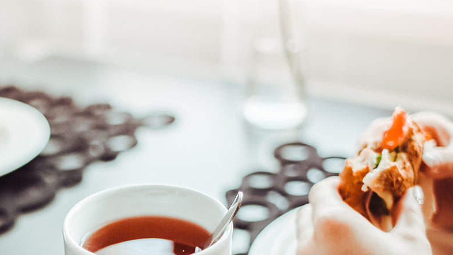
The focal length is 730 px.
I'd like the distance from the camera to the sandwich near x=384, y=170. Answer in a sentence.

The photo places the sandwich near x=384, y=170 at a depth of 421 millimetres.

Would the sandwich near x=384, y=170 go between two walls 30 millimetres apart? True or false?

false

